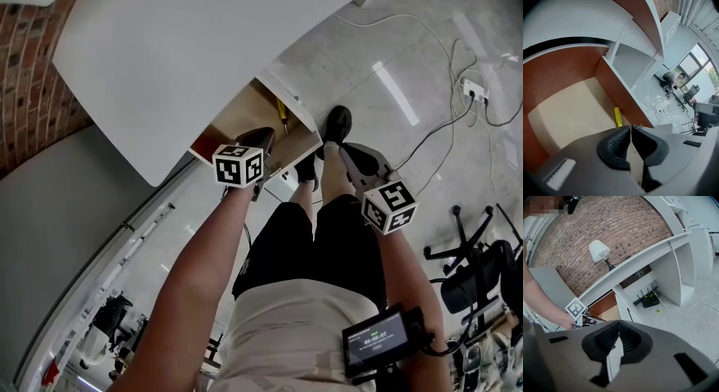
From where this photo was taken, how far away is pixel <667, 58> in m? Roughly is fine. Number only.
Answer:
1.5
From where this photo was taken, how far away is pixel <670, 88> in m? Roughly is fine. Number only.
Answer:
1.7
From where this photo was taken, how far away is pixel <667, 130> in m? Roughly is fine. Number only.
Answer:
0.1
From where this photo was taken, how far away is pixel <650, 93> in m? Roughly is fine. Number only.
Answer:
1.3
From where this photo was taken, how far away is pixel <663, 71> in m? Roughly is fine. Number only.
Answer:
2.0
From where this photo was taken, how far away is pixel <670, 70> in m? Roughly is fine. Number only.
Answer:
1.7
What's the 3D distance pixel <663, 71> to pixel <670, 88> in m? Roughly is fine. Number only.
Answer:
0.8
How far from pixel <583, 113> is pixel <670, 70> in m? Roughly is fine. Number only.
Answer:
2.8
